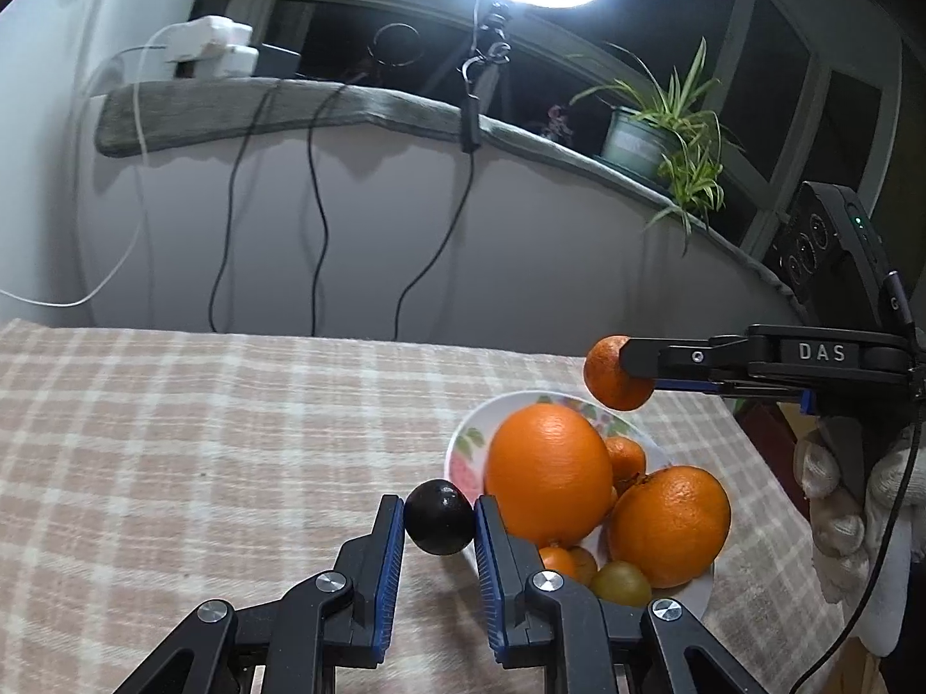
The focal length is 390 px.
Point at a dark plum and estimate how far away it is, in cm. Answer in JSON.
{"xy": [439, 517], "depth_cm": 11.3}
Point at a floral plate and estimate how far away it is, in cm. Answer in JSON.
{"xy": [470, 442], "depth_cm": 21.2}
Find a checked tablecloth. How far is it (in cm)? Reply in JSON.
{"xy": [159, 442], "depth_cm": 18.0}
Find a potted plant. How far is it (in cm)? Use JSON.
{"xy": [652, 135], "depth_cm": 41.5}
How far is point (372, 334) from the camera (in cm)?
51.7
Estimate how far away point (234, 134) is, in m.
0.29
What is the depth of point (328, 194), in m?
0.37
